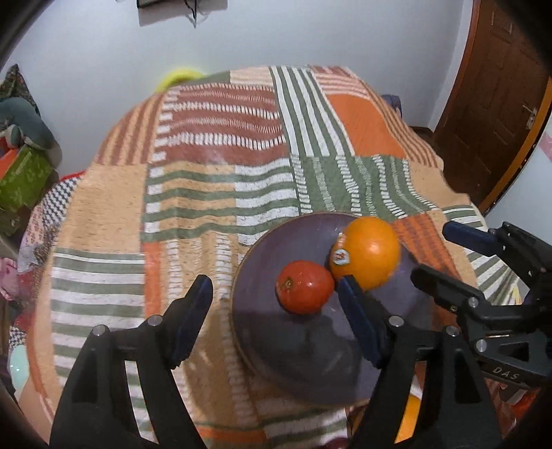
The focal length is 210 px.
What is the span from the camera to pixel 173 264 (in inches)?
7.84

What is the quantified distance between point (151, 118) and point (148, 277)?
0.764 feet

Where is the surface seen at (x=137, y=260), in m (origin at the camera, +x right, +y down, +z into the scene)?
(-0.153, 0.041, 0.193)

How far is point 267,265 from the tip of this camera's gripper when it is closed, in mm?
60

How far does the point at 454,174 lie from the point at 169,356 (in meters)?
2.141

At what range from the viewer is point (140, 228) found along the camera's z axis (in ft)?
0.683

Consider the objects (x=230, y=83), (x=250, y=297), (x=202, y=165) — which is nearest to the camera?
(x=250, y=297)

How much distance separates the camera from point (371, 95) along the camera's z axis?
39.6cm

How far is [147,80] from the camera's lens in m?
0.715

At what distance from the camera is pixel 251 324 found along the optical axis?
0.524ft

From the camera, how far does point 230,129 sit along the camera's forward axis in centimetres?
27.7

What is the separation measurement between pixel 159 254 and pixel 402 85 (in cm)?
176.1

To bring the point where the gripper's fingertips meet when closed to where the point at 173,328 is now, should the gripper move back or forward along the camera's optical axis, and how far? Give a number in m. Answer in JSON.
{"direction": "back", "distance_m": 0.062}

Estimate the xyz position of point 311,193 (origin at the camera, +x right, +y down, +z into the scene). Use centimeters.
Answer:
(4.3, -3.6, 26.2)

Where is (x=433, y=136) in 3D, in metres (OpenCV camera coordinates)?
(1.525, -0.838, 1.516)

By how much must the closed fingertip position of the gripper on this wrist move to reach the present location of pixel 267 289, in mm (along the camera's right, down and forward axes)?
(-8, 23, 48)

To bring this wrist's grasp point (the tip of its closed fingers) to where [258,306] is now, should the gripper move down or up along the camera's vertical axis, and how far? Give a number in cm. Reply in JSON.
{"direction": "down", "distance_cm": 3.6}

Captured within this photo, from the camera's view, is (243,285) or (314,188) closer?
(243,285)

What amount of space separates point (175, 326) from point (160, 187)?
204 millimetres

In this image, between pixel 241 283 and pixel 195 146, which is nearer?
pixel 241 283

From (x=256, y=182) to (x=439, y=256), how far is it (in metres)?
0.253

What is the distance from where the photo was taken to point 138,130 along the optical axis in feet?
0.801

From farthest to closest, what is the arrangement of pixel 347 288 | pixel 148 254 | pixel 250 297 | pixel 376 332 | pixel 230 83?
pixel 230 83, pixel 148 254, pixel 250 297, pixel 347 288, pixel 376 332

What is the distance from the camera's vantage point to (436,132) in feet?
4.823

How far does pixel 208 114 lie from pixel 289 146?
0.427 feet

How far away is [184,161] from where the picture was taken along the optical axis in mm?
237

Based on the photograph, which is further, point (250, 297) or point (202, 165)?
point (202, 165)
